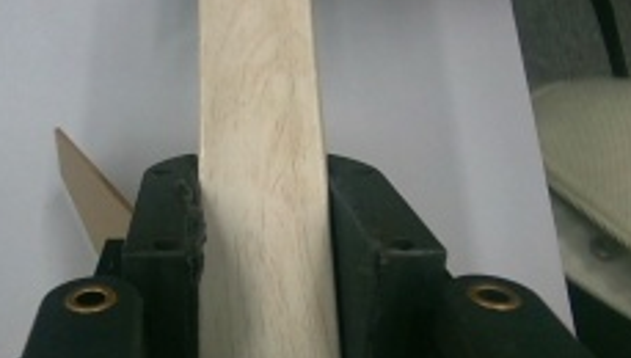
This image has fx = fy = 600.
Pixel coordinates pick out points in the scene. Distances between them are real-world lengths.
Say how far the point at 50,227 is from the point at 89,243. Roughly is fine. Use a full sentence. Measured point to point, the point at 50,227 and the point at 89,243 are 0.02 meters apart.
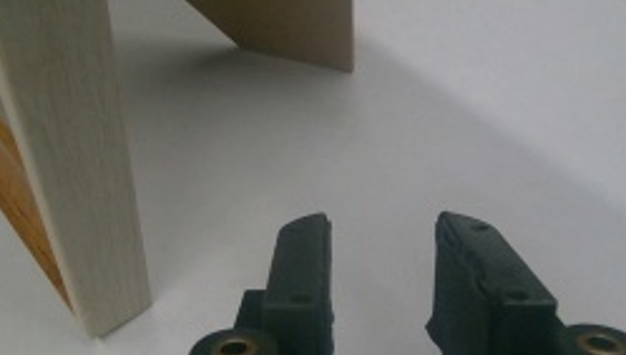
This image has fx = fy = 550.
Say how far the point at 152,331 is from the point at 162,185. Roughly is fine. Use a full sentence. Measured point to point, the point at 152,331 and the point at 162,185 are 0.05 meters apart.
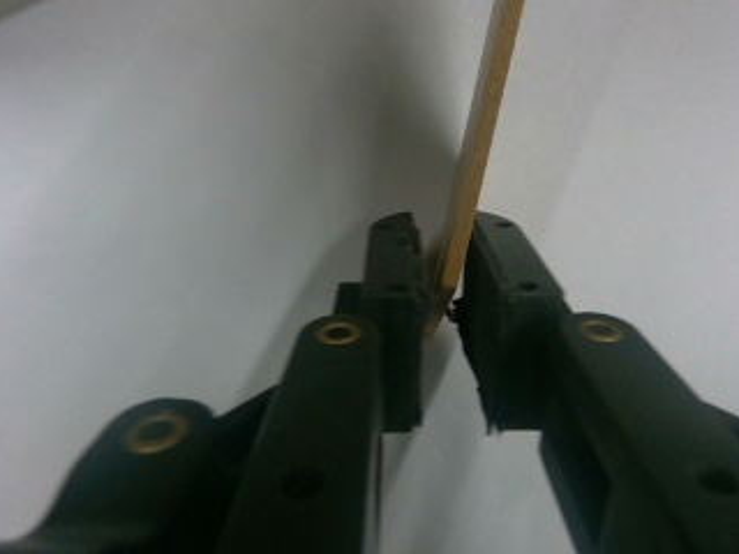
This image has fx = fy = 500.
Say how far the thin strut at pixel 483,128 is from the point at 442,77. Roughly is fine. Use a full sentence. Measured point to point, the thin strut at pixel 483,128 and the point at 442,77 are 0.06 meters apart.
